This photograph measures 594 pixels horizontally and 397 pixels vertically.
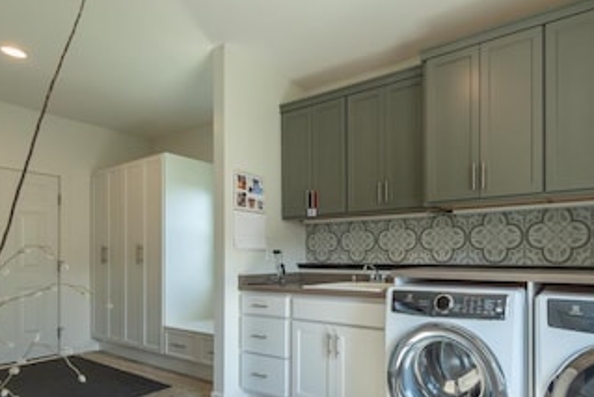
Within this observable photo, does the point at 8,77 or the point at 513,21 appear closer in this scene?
the point at 513,21

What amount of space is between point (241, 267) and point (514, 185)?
1796mm

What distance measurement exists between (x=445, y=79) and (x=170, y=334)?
2875 mm

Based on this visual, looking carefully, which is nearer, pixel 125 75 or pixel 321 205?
pixel 321 205

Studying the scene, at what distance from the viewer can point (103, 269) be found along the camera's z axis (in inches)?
172

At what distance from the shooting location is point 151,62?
130 inches

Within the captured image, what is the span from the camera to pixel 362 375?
1955 millimetres

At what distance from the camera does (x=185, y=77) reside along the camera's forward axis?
3473 mm

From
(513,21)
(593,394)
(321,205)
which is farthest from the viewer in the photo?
(321,205)

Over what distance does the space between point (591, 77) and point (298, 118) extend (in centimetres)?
193

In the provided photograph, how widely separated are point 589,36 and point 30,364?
478cm

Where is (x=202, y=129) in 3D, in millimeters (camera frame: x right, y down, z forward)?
(-836, -637, 4576)

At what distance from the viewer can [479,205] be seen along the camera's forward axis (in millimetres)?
2122

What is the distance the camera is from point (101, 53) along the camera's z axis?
3.26 meters

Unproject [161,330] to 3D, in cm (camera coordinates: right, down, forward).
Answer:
(-105, 114, 359)

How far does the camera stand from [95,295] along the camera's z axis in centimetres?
445

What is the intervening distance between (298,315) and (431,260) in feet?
3.05

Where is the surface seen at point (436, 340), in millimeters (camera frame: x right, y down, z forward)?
(597, 598, 1530)

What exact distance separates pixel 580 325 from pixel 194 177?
3.38m

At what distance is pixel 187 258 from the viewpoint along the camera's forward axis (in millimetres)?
3822

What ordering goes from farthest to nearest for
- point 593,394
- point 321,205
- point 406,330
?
point 321,205 > point 406,330 > point 593,394

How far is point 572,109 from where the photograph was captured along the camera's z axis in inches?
68.5
